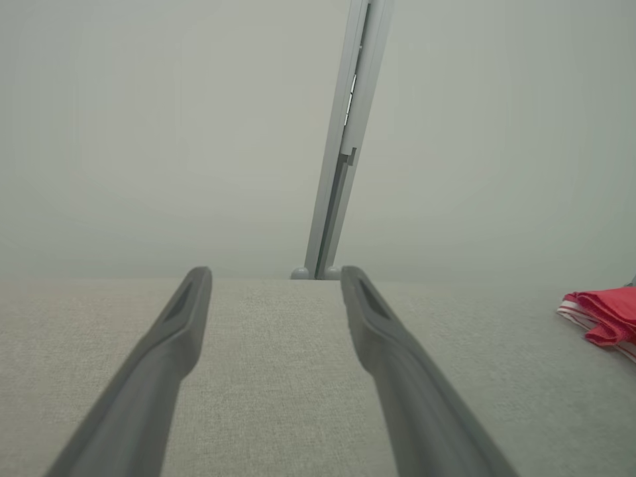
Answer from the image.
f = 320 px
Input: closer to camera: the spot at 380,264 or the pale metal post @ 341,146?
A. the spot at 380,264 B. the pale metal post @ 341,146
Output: B
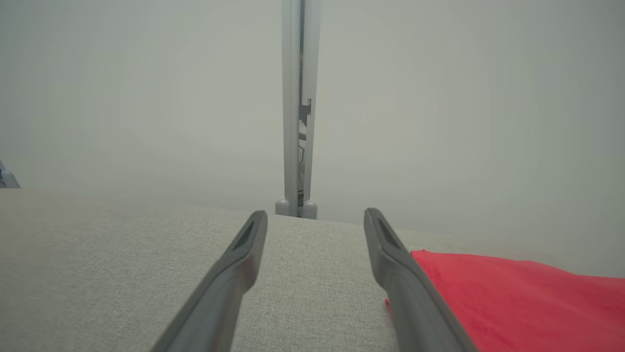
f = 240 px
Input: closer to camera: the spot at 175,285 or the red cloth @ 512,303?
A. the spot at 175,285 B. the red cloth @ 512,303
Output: B
